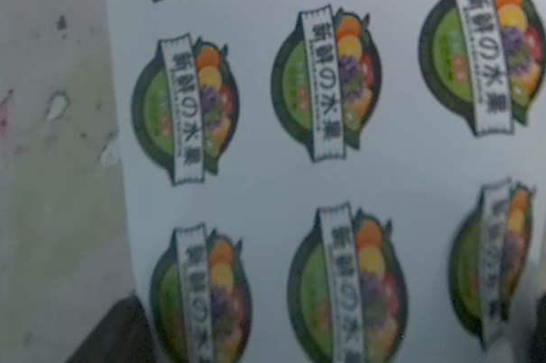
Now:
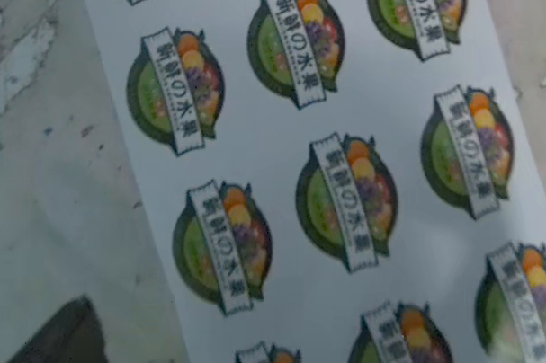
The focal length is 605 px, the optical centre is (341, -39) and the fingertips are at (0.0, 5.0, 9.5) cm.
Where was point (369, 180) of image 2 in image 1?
[225, 292]
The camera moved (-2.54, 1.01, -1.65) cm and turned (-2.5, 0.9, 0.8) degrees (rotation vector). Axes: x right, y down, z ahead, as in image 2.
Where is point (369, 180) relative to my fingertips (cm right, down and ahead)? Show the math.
Same point in image 1: (225, 292)
Lens distortion: small
Corrected for the turn = (225, 292) rotated by (2.5, -0.9, -0.8) degrees = (222, 261)
Shift in x = 222 − 369 = -147 px
Pixels from centre = 222 − 341 = -119 px
Depth = (focal length × move right − pixels from centre × move ahead) ÷ shift = (605 × (-2.54) − (-119) × (-1.65)) ÷ (-147) = (-1536.7 − 196.35) ÷ (-147) = -1733.05 ÷ (-147) = 11.8 cm
Right of the camera ≈ 0.5 cm
Down from the camera ≈ 4.0 cm
Offset = (right, down, depth) − fingertips = (0.5, 4.0, 11.8) − (0.0, 5.0, 9.5) = (0.5, -1.0, 2.3) cm
Between the fingers? no
